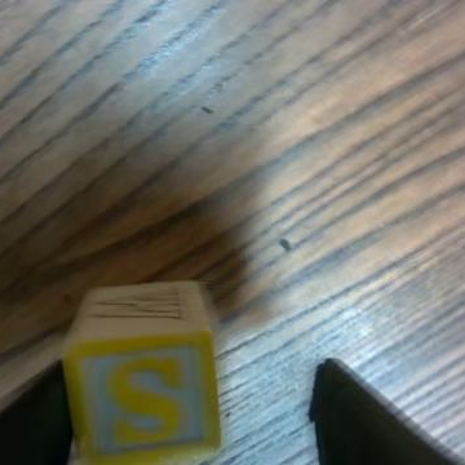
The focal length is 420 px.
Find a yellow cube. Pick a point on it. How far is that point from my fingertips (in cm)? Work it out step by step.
Where the fingertips would meet: at (186, 382), depth ≈ 9.5 cm
Yellow cube: at (141, 376), depth ≈ 7.7 cm
Ahead = object depth − fingertip depth = 7.7 − 9.5 = -1.8 cm
Right of the fingertips ≈ -0.8 cm
Down from the fingertips ≈ -0.8 cm
Total distance = √(ahead² + right² + down²) = √((-1.8)² + (-0.8)² + (-0.8)²) = 2.1 cm
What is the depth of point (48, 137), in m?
0.10
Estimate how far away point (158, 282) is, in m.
0.11
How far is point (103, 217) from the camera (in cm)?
10.6
